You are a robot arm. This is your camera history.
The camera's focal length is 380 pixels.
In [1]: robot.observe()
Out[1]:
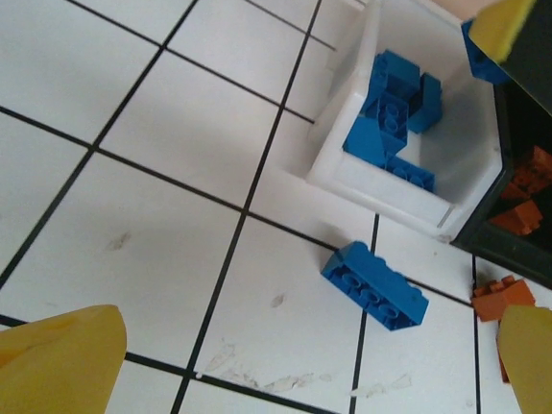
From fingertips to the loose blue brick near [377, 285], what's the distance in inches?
Measured from the fingertips, the loose blue brick near [377, 285] is 5.9 inches away.

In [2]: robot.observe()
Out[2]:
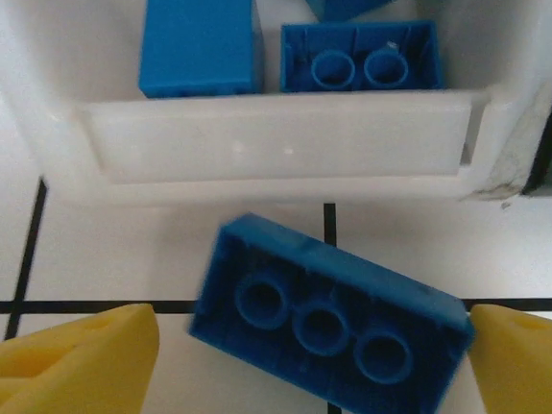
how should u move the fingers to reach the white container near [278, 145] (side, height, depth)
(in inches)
The end effector reaches the white container near [278, 145] with its fingertips after moving 0.3 inches to the left, 1.6 inches up and 0.7 inches forward.

